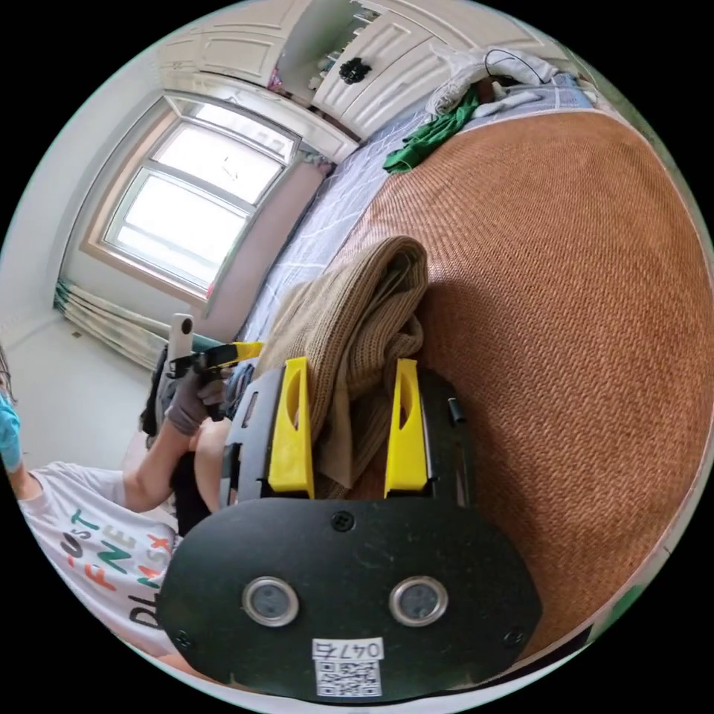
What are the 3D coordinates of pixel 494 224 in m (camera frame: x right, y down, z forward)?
(0.137, -0.143, 0.162)

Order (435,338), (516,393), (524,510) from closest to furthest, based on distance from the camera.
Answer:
(524,510), (516,393), (435,338)

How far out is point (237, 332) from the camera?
2.038 metres

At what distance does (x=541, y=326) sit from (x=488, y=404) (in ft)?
0.219

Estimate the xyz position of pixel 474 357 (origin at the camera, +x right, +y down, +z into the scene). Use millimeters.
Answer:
(86, -5, 147)

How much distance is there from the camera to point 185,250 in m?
1.693

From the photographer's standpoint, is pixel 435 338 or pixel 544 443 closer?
pixel 544 443

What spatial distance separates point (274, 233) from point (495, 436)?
2.307m

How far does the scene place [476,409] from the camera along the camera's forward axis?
0.133m

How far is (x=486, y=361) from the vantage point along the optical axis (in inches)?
5.43

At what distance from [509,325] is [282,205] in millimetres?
2310

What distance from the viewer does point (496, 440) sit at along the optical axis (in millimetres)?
114

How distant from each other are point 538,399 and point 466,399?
0.051 m

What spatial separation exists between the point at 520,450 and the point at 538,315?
0.300 ft

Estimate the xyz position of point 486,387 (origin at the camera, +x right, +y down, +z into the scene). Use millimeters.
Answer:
(88, 16, 132)

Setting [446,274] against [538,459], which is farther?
[446,274]

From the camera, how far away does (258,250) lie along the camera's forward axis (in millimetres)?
1764

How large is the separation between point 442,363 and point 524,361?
66mm

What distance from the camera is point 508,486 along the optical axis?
9.7 centimetres

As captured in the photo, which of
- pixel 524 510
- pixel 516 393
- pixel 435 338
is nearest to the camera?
pixel 524 510

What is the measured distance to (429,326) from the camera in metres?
0.191

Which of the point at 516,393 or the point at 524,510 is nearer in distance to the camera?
the point at 524,510

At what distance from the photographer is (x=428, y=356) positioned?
18.0 cm
